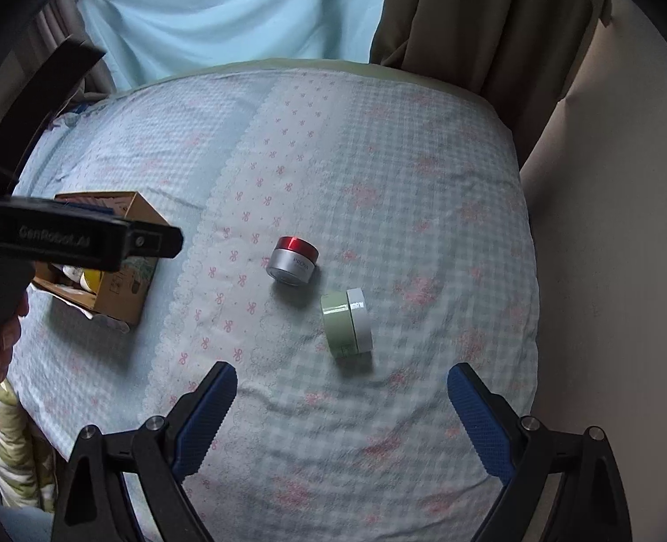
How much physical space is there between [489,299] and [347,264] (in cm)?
19.4

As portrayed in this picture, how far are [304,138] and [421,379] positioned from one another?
1.331 feet

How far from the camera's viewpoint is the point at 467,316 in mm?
304

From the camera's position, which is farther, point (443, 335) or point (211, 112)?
point (211, 112)

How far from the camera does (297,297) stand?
12.87 inches

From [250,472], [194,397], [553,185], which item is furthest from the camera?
[553,185]

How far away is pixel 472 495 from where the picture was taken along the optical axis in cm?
21.6

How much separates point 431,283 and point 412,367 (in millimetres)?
107

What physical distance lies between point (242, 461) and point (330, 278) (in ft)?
0.820

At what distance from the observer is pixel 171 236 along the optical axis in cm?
12.6

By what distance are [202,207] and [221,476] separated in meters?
0.380

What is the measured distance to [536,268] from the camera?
347mm

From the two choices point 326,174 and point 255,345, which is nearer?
point 255,345

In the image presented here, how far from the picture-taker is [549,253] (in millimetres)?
468

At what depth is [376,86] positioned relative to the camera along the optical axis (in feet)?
1.557

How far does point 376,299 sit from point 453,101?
1.544 ft

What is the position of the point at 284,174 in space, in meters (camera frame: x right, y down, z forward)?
(-0.075, -0.148, 0.394)

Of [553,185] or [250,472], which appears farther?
[553,185]

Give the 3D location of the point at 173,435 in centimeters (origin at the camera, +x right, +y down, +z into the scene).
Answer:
(-5.2, 5.1, 6.3)

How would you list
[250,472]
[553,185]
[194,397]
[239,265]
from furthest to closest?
1. [553,185]
2. [239,265]
3. [250,472]
4. [194,397]

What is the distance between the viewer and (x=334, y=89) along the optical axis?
477mm

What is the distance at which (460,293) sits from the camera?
1.034 feet

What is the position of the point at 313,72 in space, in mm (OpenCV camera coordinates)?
(-49, -460, 501)
